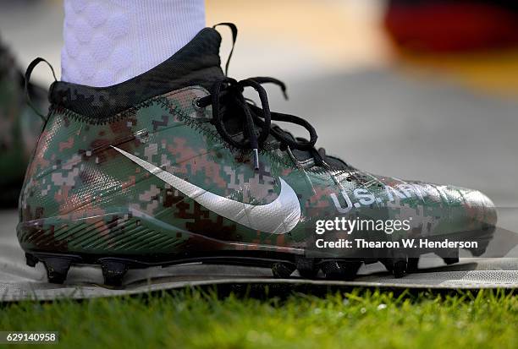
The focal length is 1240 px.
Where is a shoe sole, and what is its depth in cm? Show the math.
Location: (146, 237)
Edge pixels: (20, 241), (481, 254)
Apparent span = √((481 - 20)² + (254 - 241)²) = 461 px
Physical span ≈ 29.8 cm
Depth = focal length · physical span / apparent span = 1240 · 29.8 / 461 = 80.2 cm
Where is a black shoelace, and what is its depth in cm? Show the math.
Location: (256, 117)
Edge pixels: (210, 90), (322, 158)
Apparent span = √((322 - 210)² + (158 - 90)²) = 131 px
Physical span ≈ 8.7 cm
Depth = focal length · physical span / apparent span = 1240 · 8.7 / 131 = 82.4 cm
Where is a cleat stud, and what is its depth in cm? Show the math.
Location: (341, 269)
Edge pixels: (322, 270), (360, 265)
Apparent span = √((360 - 322)² + (270 - 265)²) = 38 px
Physical span ≈ 2.5 cm
Depth = focal length · physical span / apparent span = 1240 · 2.5 / 38 = 81.6 cm
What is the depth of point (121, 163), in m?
0.80
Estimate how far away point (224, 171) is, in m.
0.80
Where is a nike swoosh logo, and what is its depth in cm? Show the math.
Location: (235, 209)
Edge pixels: (112, 147), (298, 221)
Apparent span = √((298 - 112)² + (221 - 147)²) = 200 px
Physical span ≈ 12.9 cm
Depth = focal length · physical span / apparent span = 1240 · 12.9 / 200 = 80.0 cm
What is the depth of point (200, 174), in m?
0.80
